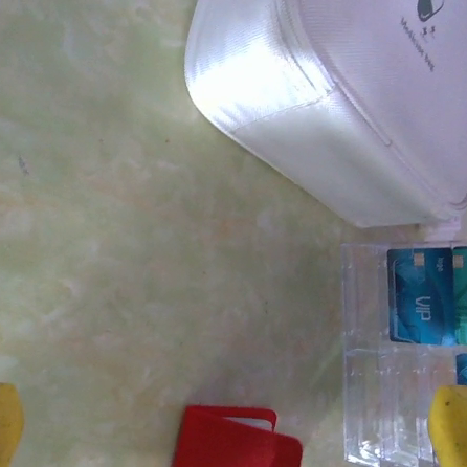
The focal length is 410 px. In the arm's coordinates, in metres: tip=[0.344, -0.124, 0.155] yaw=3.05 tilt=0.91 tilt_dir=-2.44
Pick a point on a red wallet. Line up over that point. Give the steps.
Red wallet: pixel (231, 460)
Going straight down, the gripper lands at: (31, 329)
Error right in the image ≈ 0.106 m
Error up in the image ≈ -0.078 m
Image right, in the arm's axes = (cos(yaw), sin(yaw)) = (cos(3.05), sin(3.05)) = (-0.996, 0.091)
Image up, in the arm's axes = (-sin(yaw), cos(yaw)) = (-0.091, -0.996)
Move = error right × image right + error up × image up = 0.106 × (-0.996, 0.091) + (-0.078) × (-0.091, -0.996) = (-0.098, 0.087) m
Goal = tip + move = (0.344, -0.124) + (-0.098, 0.087) = (0.246, -0.037) m
Length of the move = √((-0.098)² + 0.087²) = 0.131 m
Lined up already (within 0.02 m)? 0.131 ≥ 0.02, so no
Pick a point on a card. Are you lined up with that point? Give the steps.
Card: pixel (420, 271)
Going straight down, the gripper lands at: (31, 329)
Error right in the image ≈ 0.313 m
Error up in the image ≈ 0.039 m
Image right, in the arm's axes = (cos(yaw), sin(yaw)) = (cos(3.05), sin(3.05)) = (-0.996, 0.091)
Image up, in the arm's axes = (-sin(yaw), cos(yaw)) = (-0.091, -0.996)
Move = error right × image right + error up × image up = 0.313 × (-0.996, 0.091) + 0.039 × (-0.091, -0.996) = (-0.315, -0.010) m
Goal = tip + move = (0.344, -0.124) + (-0.315, -0.010) = (0.029, -0.134) m
Length of the move = √((-0.315)² + (-0.010)²) = 0.315 m
Lined up (within 0.02 m)? 0.315 ≥ 0.02, so no
